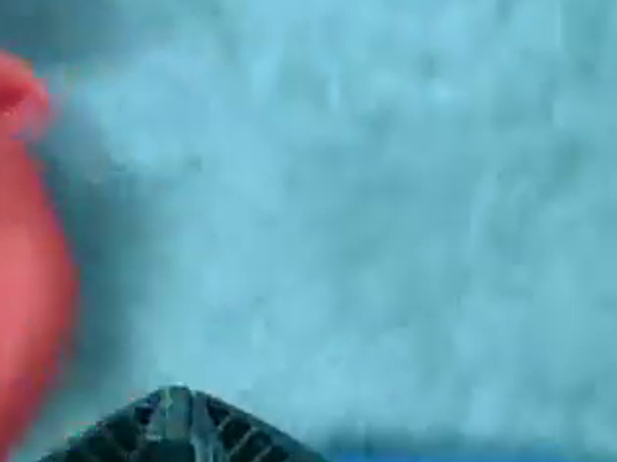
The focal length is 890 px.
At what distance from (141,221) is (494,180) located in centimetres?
6.2

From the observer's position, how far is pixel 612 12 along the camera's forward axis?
6.07 inches

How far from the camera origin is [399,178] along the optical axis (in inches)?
6.19

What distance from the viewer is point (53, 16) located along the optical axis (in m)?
0.15

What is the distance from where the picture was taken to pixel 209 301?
160 millimetres

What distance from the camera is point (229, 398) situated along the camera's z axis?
0.16 m

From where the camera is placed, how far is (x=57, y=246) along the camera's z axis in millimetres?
135

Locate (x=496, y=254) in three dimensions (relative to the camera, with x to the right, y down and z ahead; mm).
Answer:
(33, 4, 162)

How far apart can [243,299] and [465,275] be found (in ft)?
0.13

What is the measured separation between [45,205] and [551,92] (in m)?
0.09

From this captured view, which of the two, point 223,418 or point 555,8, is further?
point 555,8

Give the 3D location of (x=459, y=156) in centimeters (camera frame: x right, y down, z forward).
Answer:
(2.6, -1.3, 15.7)

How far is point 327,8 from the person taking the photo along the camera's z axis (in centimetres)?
15.0

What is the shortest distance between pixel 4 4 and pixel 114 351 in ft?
0.21

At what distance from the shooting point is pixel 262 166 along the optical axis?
0.15 meters

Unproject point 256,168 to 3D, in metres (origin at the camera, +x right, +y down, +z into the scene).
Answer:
(-0.009, -0.011, 0.155)

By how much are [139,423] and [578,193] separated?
0.287 ft

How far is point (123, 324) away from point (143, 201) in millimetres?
23

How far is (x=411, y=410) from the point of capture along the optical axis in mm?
167
